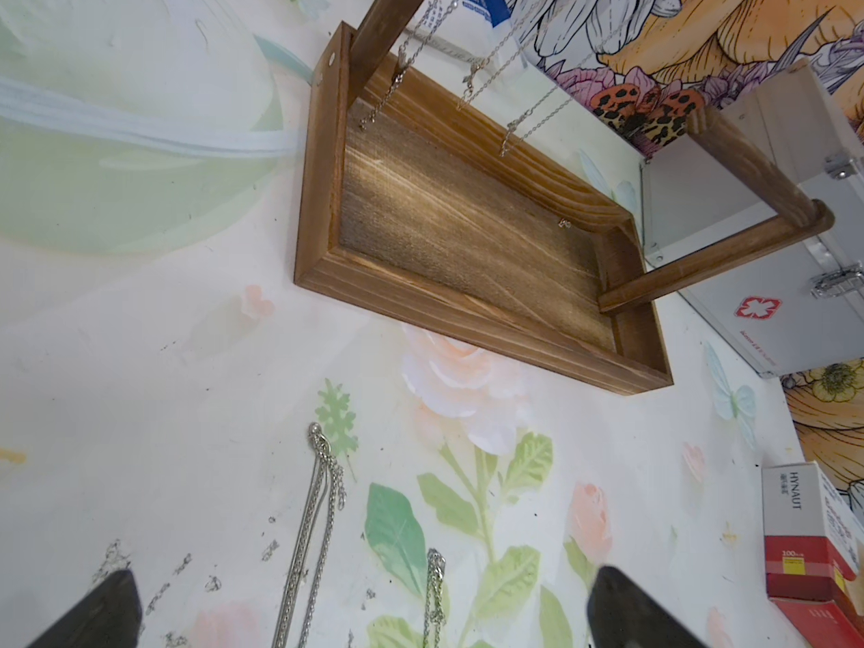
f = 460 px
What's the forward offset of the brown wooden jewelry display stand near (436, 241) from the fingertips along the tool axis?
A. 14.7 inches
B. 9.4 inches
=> B
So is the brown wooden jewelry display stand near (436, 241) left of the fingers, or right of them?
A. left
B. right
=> B
